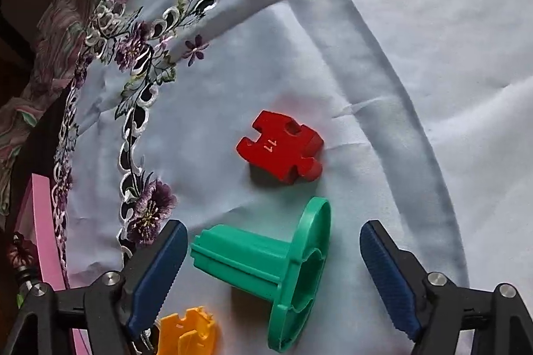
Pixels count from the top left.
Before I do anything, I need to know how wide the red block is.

39mm

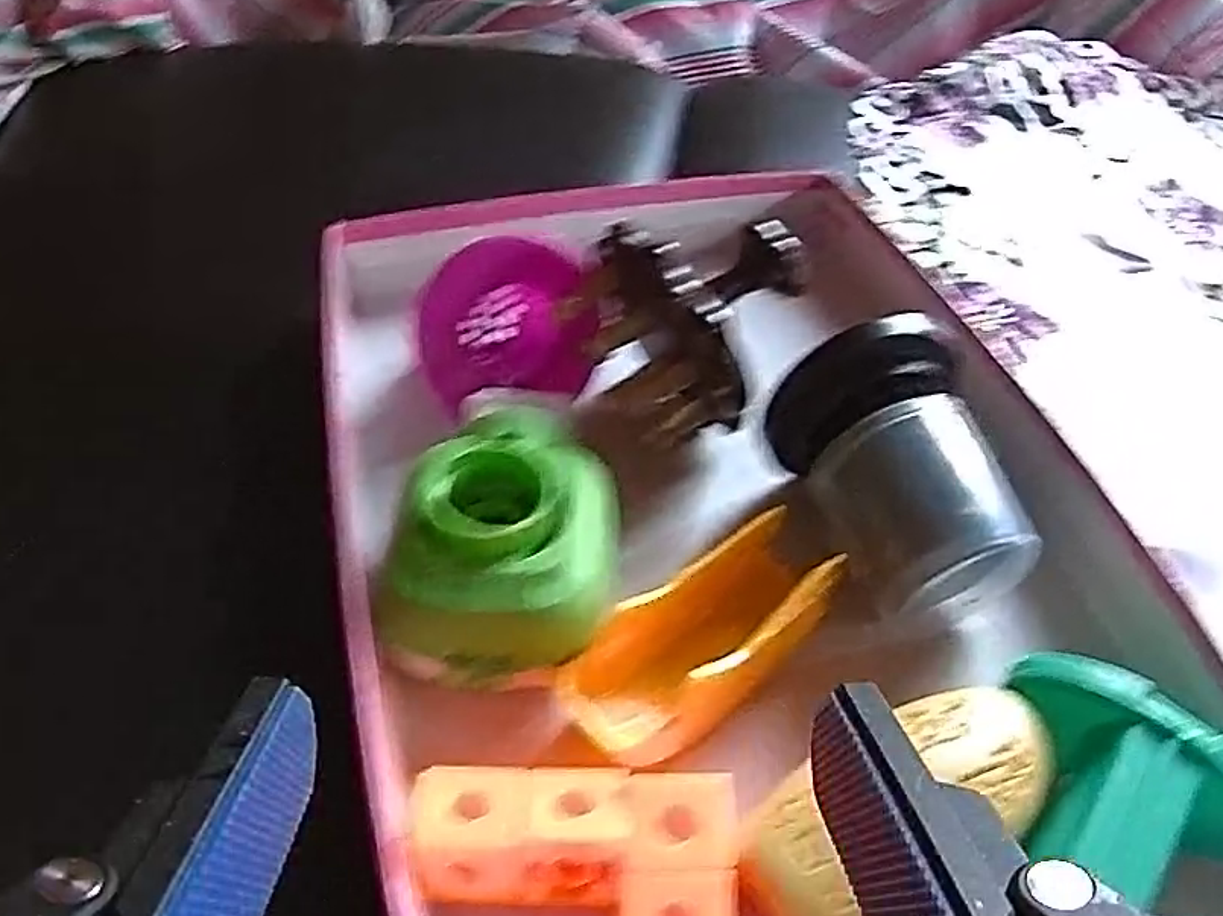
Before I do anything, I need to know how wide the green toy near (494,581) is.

48mm

